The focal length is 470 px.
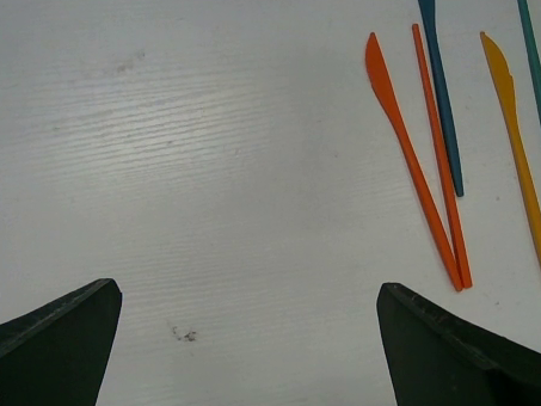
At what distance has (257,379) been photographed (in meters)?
0.30

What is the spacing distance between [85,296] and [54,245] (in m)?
0.20

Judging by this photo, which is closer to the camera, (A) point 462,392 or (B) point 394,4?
(A) point 462,392

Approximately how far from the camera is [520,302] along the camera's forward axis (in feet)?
1.04

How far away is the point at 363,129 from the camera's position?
32.3cm

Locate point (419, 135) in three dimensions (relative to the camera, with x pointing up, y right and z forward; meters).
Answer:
(0.046, 0.103, 0.326)

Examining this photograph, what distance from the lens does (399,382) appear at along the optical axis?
0.13m

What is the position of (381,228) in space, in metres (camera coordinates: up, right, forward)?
(-0.018, 0.075, 0.316)

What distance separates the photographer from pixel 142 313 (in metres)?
0.30

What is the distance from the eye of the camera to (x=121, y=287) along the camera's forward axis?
299 mm

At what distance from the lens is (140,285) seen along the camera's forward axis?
0.983 feet

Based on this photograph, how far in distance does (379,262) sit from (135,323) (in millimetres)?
166

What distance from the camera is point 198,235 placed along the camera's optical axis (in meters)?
0.31

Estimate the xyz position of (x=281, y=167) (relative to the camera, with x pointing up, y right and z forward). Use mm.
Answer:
(23, 7, 316)

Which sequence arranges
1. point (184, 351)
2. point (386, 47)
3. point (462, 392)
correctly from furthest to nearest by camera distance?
point (386, 47) > point (184, 351) > point (462, 392)

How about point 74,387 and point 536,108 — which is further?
point 536,108

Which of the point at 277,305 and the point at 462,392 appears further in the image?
the point at 277,305

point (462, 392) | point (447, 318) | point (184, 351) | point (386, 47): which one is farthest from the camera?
point (386, 47)

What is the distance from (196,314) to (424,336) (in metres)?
0.21

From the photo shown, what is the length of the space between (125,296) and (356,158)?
0.18 metres

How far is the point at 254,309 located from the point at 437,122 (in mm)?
179

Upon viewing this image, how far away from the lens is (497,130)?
1.084 feet

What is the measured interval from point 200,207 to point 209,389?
0.12m
